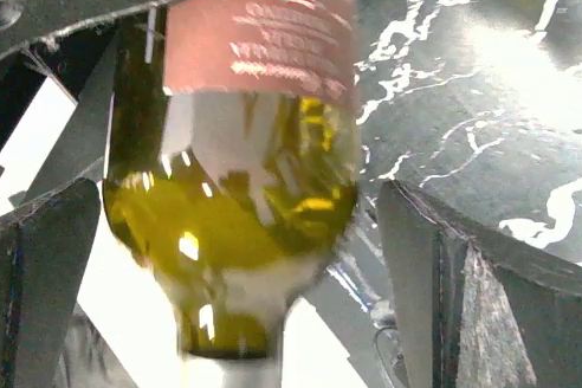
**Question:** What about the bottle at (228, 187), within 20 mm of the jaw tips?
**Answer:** no

